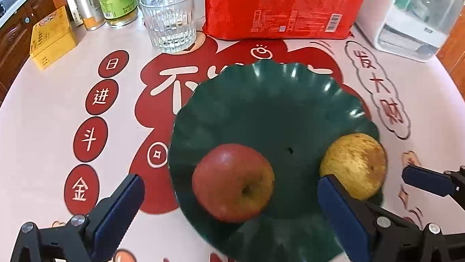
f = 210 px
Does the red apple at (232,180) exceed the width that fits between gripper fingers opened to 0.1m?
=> no
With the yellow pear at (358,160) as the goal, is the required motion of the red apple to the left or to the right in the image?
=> right
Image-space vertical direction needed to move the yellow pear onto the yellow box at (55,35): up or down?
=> up
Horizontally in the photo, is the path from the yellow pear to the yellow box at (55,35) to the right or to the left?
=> left
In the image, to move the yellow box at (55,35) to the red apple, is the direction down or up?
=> down
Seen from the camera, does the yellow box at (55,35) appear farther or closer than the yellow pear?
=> farther
